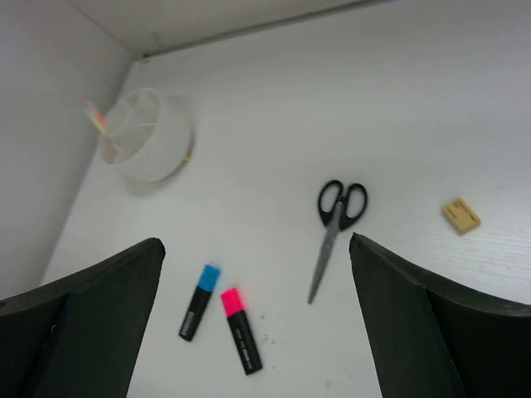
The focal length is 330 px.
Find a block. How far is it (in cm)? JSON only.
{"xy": [458, 211], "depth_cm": 34.0}
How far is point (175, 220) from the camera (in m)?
0.549
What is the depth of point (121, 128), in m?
0.509
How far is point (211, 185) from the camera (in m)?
0.537
